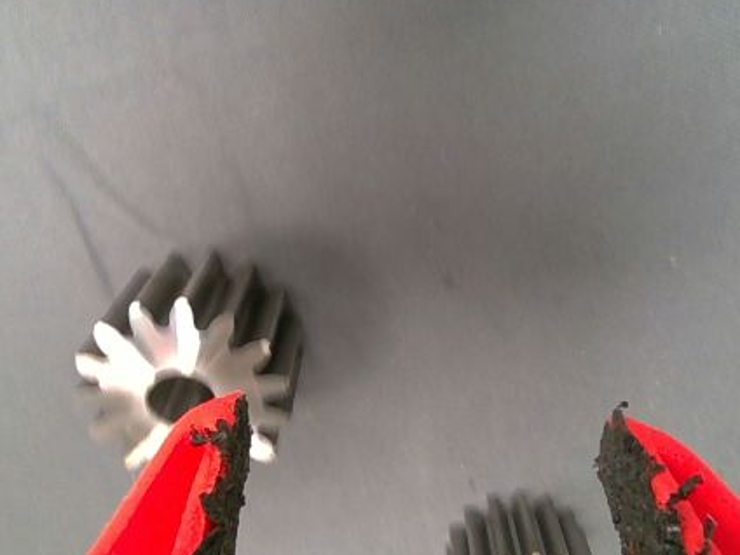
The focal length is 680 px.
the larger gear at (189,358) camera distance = 15.4 centimeters
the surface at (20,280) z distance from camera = 18.2 centimeters
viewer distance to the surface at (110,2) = 15.1 centimeters
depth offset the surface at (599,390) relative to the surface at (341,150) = 3.0 centimeters
